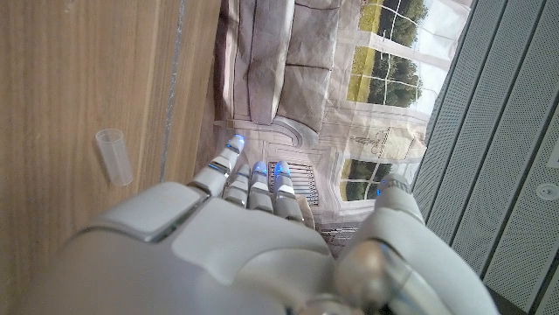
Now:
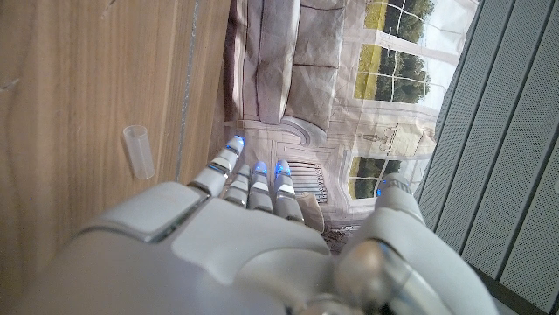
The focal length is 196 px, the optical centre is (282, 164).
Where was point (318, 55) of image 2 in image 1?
[311, 55]
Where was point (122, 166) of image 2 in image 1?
[95, 173]
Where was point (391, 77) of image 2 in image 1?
[384, 80]
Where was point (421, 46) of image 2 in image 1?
[414, 50]
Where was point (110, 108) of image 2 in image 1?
[78, 112]
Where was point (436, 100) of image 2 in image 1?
[427, 104]
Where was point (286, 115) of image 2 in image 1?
[278, 115]
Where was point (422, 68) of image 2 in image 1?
[414, 72]
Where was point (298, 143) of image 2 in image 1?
[290, 144]
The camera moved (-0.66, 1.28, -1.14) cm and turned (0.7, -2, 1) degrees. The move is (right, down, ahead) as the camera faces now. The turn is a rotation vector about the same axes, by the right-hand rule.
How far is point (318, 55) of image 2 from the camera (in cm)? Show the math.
Match in image 1: (311, 55)
Lens distortion: small, but non-square pixels can throw off triangulation
Depth by eye ≈ 62.4 cm
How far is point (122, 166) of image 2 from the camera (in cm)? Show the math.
Match in image 1: (95, 173)
Lens distortion: small
Corrected for the turn = (95, 173) rotated by (-0.7, 2, -1) degrees = (108, 178)
Parallax in x = 108 - 122 = -14 px
Pixels from centre = 108 - 282 = -174 px
Depth = (focal length · move right - pixels from centre · move ahead) / parallax = (196 · (-0.66) - (-174) · (-1.14)) / (-14) = (-129.36 - 198.36) / (-14) = -327.72 / (-14) = 23.4 cm
